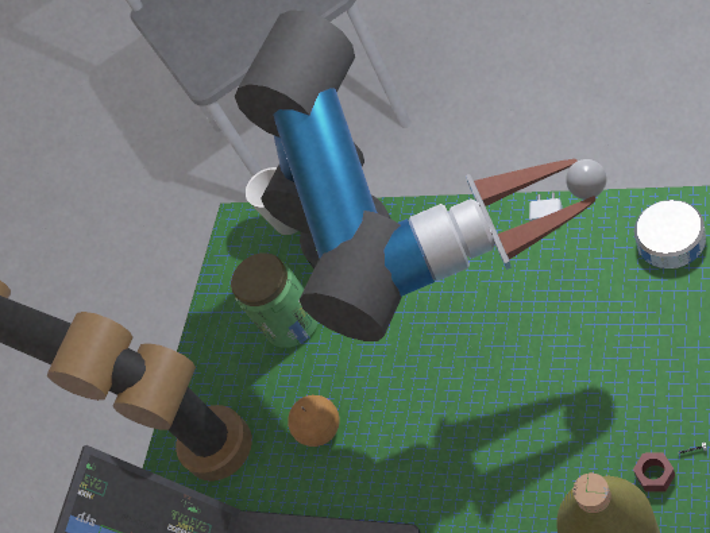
what is distance of the spot at pixel (10, 344) to the camera
[A] 1.41 m [B] 0.65 m [C] 3.06 m [D] 0.30 m
Answer:
A
Depth estimate for the can at pixel (670, 234), please.
[A] 0.78 m [B] 1.40 m
Answer:
B
So how far away from us is the jar at pixel (273, 300) in this picture?
[A] 2.13 m [B] 4.53 m [C] 3.10 m [D] 1.46 m
Answer:
D
